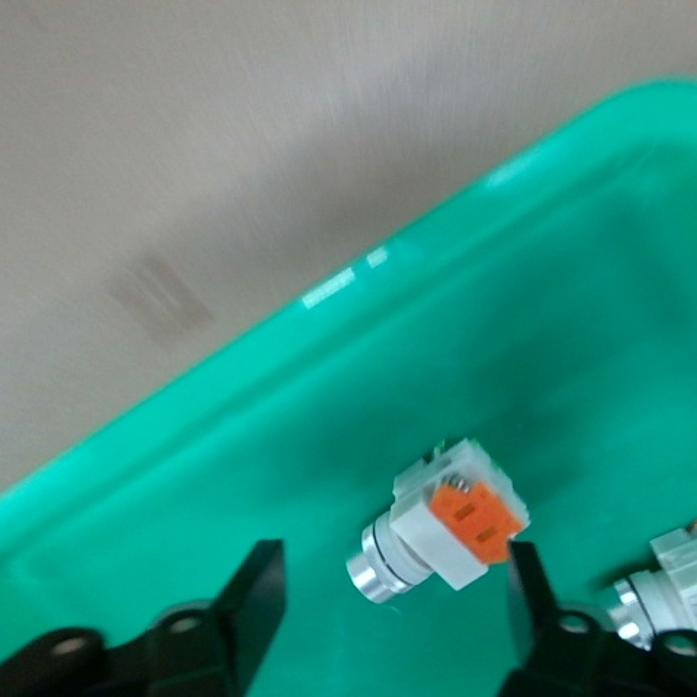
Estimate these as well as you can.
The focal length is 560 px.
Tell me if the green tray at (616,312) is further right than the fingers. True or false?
True.
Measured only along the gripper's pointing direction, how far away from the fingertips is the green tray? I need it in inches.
1.4 inches.
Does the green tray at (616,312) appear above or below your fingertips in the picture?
Above.
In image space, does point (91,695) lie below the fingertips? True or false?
True.
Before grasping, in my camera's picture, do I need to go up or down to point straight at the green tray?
Up.
